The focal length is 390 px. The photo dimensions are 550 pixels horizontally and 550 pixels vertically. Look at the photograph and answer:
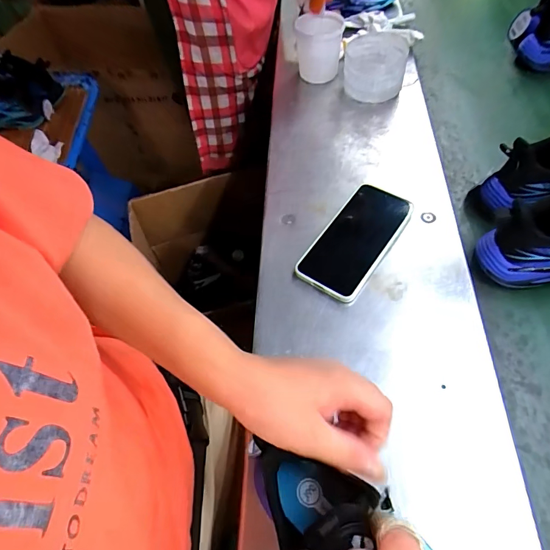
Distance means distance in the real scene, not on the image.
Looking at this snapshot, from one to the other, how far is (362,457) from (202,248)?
2.587 feet

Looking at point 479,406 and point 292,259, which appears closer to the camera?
point 479,406

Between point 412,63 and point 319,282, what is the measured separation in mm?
468

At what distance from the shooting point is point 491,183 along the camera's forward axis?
0.47m

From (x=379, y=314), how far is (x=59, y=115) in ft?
2.93

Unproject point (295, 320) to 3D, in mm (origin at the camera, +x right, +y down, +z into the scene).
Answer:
(23, 50, 425)

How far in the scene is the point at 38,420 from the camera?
16.1 centimetres

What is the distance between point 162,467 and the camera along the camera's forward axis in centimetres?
28.9

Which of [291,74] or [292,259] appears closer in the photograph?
[292,259]

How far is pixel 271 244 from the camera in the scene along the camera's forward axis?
479 mm

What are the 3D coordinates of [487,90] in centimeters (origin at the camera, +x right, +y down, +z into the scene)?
(35.8, -31.0, 65.0)

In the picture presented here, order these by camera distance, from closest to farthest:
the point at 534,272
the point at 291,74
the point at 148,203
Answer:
1. the point at 534,272
2. the point at 291,74
3. the point at 148,203

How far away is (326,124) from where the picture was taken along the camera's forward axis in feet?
1.91

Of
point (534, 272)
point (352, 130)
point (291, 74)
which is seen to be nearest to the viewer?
point (534, 272)

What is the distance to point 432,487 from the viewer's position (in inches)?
12.99

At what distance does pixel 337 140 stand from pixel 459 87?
0.26 m

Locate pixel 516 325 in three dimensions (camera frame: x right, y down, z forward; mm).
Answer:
(261, 55, 418)

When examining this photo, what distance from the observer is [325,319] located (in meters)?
0.42

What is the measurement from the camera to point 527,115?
594 mm

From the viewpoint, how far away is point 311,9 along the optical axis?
22.86 inches

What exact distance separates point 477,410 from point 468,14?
3.359 ft

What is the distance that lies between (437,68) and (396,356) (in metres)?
0.54

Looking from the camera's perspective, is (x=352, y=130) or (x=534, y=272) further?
(x=352, y=130)
